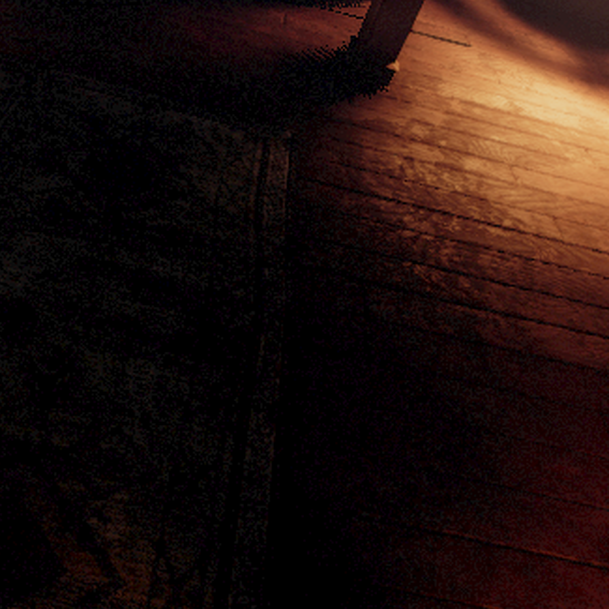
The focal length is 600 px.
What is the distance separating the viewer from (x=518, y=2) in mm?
6807

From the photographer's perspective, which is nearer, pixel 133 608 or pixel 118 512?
pixel 133 608

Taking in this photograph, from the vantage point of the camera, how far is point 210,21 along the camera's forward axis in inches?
181

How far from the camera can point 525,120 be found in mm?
5067

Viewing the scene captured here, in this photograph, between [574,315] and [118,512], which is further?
[574,315]

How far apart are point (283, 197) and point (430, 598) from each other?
2.09 metres

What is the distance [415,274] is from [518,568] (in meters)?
1.49

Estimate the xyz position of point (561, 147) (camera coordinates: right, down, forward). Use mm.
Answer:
(1988, -1292, 4957)

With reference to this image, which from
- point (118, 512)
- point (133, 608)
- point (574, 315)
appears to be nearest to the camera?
point (133, 608)

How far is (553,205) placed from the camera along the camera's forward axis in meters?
4.40

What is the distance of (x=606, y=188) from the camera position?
15.6 feet

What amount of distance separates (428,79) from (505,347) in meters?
2.69

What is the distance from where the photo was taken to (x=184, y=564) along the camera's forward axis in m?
2.19

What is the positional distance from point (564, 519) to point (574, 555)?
0.14 m

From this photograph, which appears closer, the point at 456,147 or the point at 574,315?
the point at 574,315

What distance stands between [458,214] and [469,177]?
46cm

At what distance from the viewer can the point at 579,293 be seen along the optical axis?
3881mm

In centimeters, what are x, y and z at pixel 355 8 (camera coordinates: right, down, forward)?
(47, -284, 550)

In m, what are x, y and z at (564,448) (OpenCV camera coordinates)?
(1.17, 0.63, 3.13)

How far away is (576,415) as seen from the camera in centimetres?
328

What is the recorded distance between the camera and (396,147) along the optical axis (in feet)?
14.0

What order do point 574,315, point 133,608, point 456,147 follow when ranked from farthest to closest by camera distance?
point 456,147
point 574,315
point 133,608

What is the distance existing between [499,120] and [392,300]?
2431 mm
